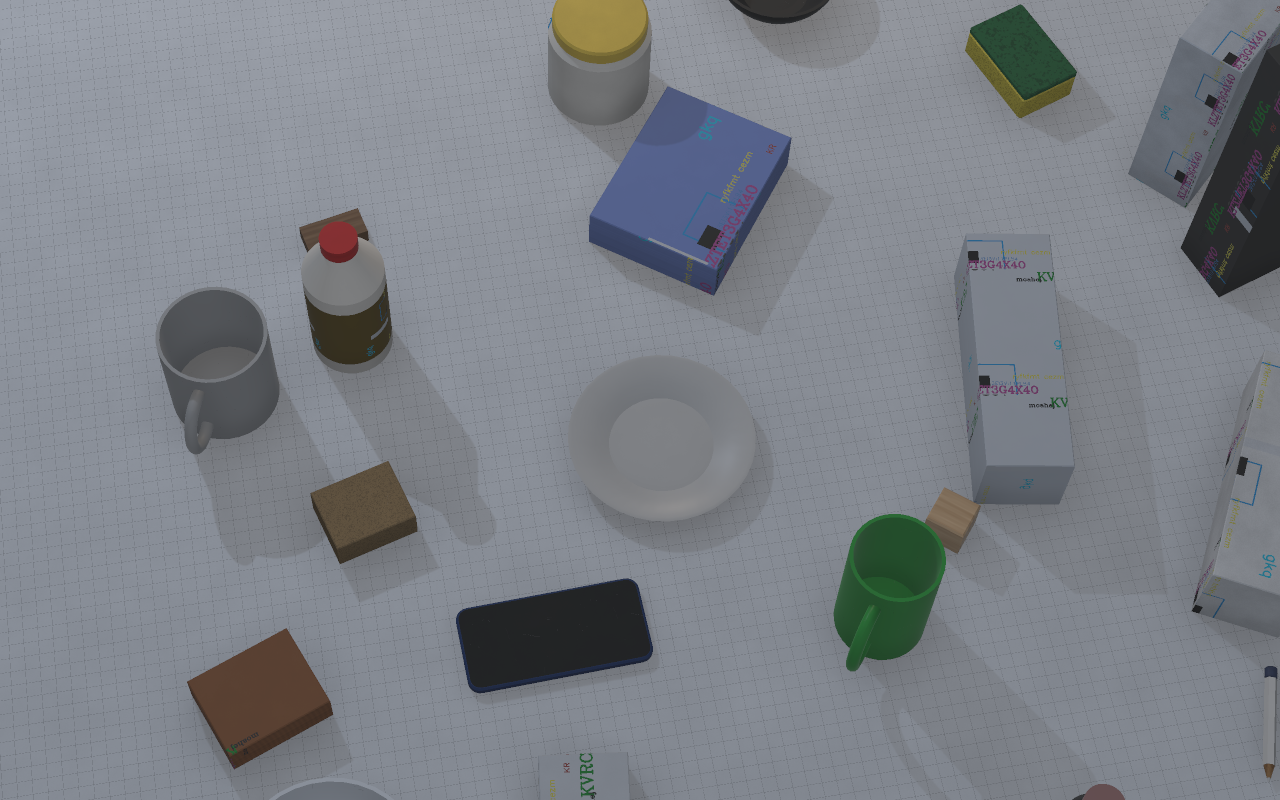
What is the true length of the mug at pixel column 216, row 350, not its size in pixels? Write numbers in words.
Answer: Twelve centimetres
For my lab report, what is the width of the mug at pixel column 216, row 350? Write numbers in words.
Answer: Nine centimetres
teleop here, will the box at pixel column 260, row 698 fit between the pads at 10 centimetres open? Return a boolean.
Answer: True
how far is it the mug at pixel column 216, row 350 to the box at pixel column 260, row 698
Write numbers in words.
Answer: Thirty-two centimetres
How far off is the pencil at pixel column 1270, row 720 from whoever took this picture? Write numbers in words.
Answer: One hundred eighty-one centimetres
